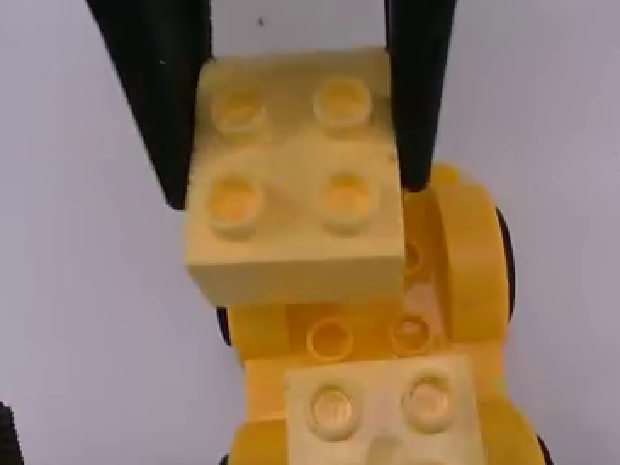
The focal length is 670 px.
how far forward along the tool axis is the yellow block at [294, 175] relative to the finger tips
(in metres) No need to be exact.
Close to 0.02 m.

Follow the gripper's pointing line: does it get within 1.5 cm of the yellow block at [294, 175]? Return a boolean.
False

